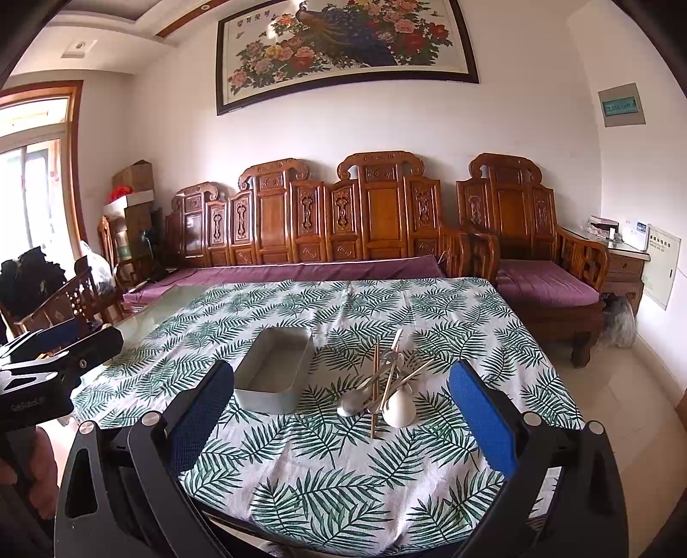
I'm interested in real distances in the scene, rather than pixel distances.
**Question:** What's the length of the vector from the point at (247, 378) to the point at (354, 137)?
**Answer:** Somewhere around 149.6 centimetres.

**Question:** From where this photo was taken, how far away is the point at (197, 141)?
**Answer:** Roughly 159.6 centimetres.

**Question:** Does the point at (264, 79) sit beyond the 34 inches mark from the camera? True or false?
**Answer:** True

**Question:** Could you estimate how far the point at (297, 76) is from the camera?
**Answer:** The camera is 130.4 centimetres from the point at (297, 76).

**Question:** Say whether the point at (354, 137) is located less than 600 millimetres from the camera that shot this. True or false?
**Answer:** False

